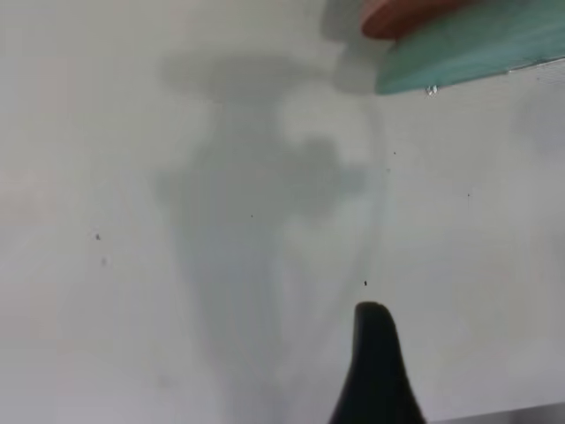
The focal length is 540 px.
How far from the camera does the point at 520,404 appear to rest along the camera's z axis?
472 mm

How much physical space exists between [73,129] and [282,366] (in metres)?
0.25

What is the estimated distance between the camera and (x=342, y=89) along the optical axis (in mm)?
416

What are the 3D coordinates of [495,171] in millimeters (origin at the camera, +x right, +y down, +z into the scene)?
(164, -37, 431)

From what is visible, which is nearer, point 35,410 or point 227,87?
point 227,87

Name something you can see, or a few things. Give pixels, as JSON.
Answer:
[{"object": "green plate", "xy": [468, 45]}]

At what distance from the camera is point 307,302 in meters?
0.45

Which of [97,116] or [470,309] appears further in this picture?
[470,309]

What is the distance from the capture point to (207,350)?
456 mm

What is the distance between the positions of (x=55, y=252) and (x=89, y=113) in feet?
0.38

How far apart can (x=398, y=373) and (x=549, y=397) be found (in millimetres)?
448

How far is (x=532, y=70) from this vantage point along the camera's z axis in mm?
417

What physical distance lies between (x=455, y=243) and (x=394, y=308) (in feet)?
0.24

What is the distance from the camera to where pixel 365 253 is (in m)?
0.44

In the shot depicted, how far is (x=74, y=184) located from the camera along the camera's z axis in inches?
16.78

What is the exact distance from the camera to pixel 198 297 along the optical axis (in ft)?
1.47

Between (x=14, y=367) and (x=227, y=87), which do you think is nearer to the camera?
(x=227, y=87)

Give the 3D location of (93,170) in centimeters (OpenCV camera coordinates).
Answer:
(-15.2, -3.8, 42.4)
